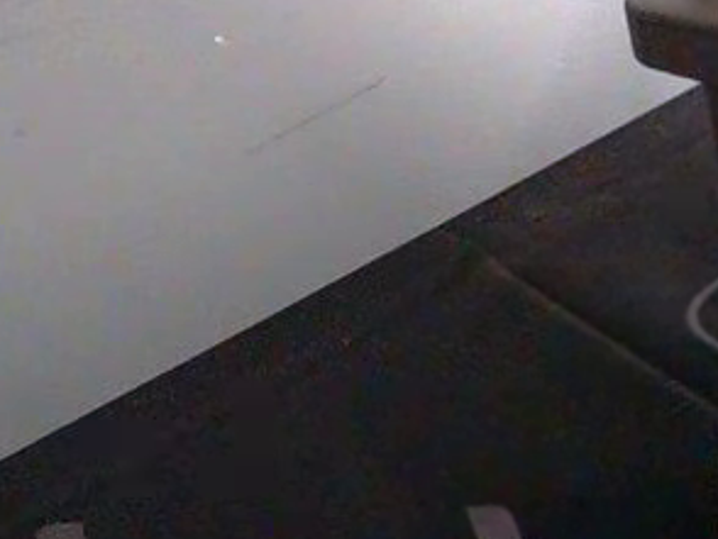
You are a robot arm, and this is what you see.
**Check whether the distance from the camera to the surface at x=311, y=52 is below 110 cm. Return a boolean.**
True

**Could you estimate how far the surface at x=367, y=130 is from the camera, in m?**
0.767 m

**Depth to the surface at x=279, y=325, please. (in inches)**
17.2 in

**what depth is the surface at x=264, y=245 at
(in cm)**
76.6 cm

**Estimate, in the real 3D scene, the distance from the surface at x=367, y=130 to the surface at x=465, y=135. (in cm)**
9.2 cm

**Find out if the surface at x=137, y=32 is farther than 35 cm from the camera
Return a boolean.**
True

